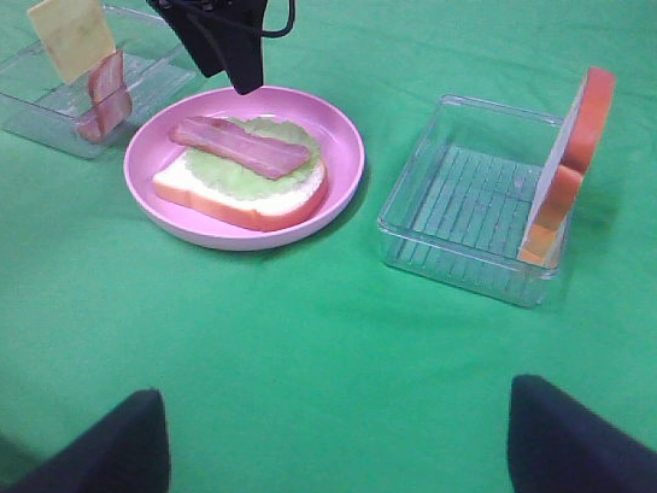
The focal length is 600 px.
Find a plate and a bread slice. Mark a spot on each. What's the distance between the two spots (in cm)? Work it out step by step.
Plate: pixel (151, 151), depth ≈ 54.0 cm
Bread slice: pixel (210, 183), depth ≈ 49.8 cm
Gap across the image ≈ 7.0 cm
Depth gap = 54.0 − 49.8 = 4.2 cm
Total distance = √(gap across the image² + depth gap²) = √(7.0² + 4.2²) = 8.2 cm
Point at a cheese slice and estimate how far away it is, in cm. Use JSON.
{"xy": [72, 30], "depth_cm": 56.3}
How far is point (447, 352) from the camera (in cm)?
42.2
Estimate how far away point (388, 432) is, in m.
0.383
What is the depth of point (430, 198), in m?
0.528
